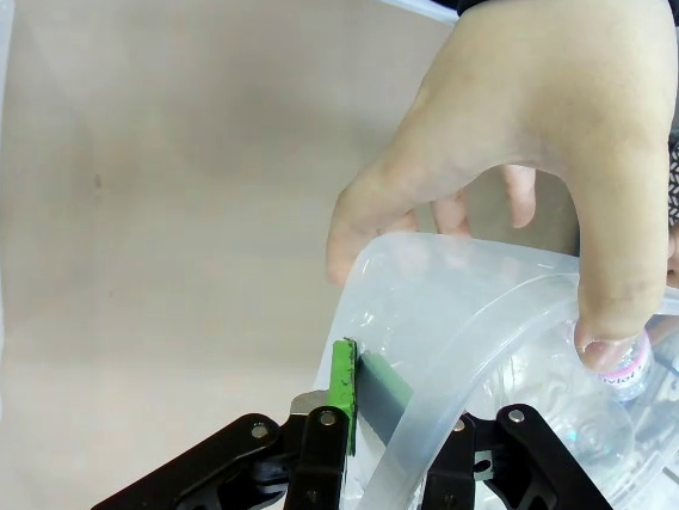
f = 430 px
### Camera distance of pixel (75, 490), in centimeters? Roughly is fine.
It's roughly 37 cm from the lens.

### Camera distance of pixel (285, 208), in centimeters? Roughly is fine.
It's roughly 35 cm from the lens.

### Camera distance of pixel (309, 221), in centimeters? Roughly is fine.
It's roughly 36 cm from the lens.

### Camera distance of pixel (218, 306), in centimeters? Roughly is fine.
It's roughly 36 cm from the lens.

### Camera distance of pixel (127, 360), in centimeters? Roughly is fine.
It's roughly 35 cm from the lens.

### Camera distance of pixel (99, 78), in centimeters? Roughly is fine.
It's roughly 26 cm from the lens.

